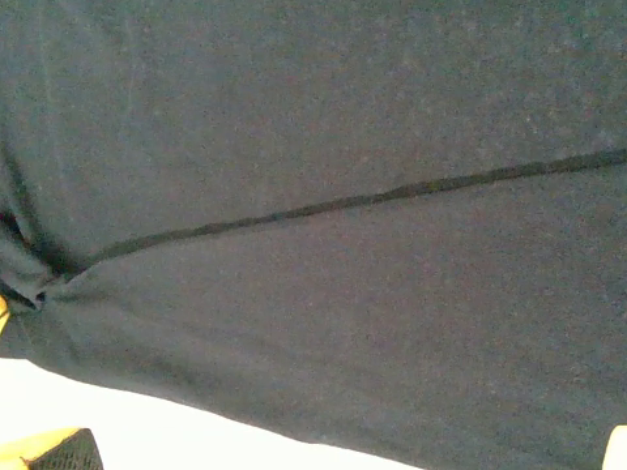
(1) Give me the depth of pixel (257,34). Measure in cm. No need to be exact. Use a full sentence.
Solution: The estimated depth of pixel (257,34) from the camera is 24 centimetres.
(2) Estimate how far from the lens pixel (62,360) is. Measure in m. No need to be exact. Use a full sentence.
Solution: The distance from the camera to pixel (62,360) is 0.42 metres.
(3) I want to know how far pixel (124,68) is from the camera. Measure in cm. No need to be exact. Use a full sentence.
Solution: The range from the camera to pixel (124,68) is 30 centimetres.
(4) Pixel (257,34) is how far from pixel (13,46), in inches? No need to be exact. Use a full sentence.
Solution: Measured in 3D, the distance from pixel (13,46) to pixel (257,34) is 9 inches.
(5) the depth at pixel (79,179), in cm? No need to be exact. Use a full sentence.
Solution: The camera sees pixel (79,179) at a depth of 35 centimetres.
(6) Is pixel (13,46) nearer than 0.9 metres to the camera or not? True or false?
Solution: True.
